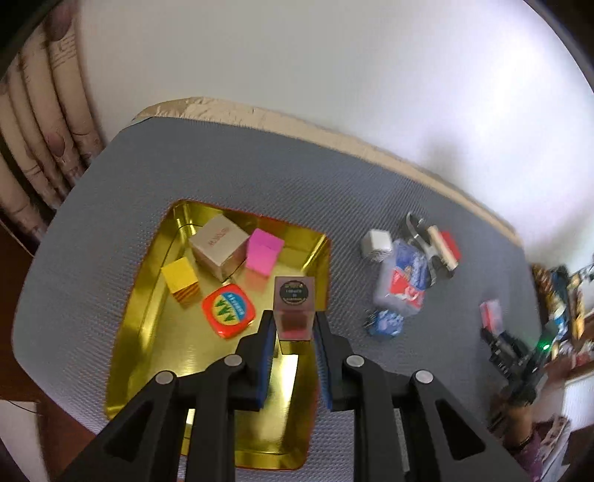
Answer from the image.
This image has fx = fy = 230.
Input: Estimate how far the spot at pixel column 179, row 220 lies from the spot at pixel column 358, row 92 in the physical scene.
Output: The real-world distance between the spot at pixel column 358, row 92 and the spot at pixel column 179, row 220 is approximately 39.5 cm.
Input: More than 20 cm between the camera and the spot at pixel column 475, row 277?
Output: yes
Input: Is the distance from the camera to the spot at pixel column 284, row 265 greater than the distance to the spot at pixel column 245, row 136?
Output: no
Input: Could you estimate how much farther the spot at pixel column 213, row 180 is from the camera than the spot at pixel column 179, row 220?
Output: Subtracting the depth of the spot at pixel column 179, row 220 from that of the spot at pixel column 213, row 180 gives 7.8 cm.
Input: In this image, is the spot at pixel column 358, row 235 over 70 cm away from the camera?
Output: no
